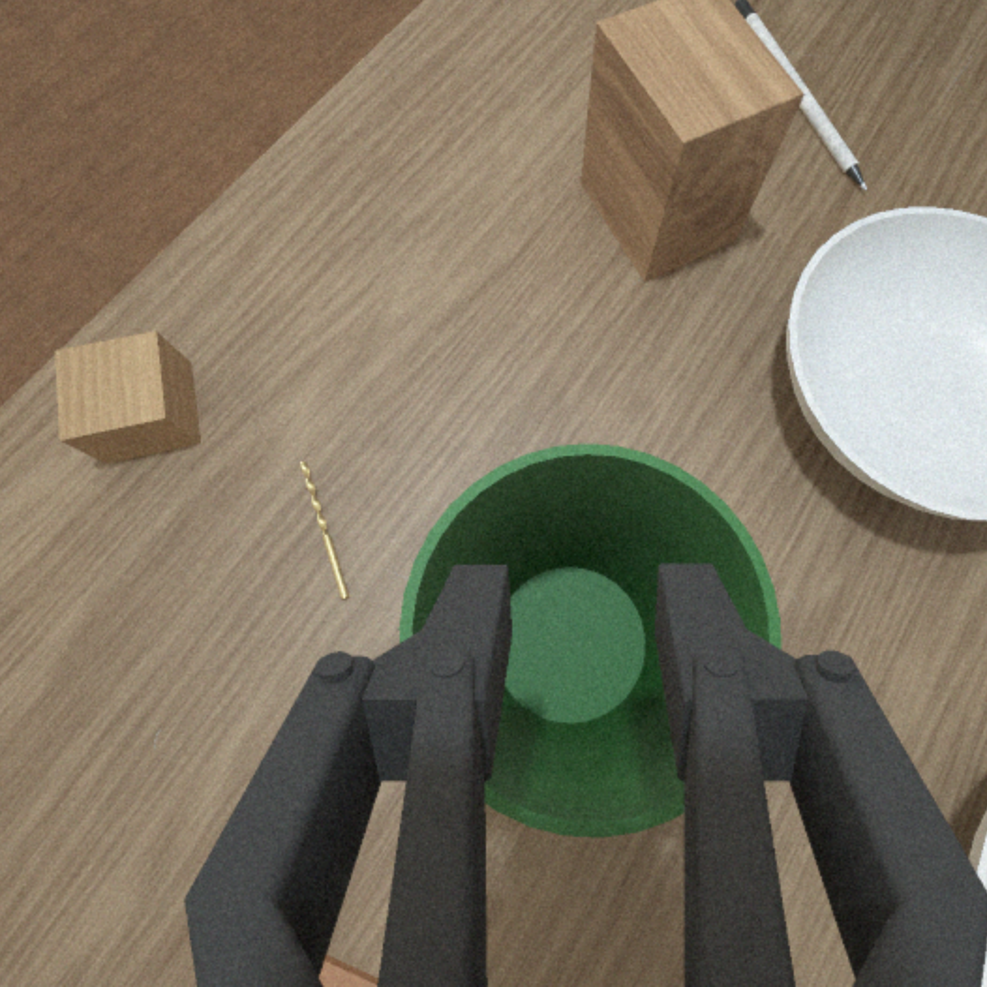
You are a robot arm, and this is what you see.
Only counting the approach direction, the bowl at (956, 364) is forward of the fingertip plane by 19.3 cm.
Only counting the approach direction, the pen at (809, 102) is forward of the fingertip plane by 29.0 cm.
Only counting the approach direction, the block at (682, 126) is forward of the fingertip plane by 16.2 cm.
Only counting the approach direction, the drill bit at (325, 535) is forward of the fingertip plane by 12.0 cm.
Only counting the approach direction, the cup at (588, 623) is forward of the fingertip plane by 10.2 cm.
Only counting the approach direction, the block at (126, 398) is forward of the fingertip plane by 13.2 cm.
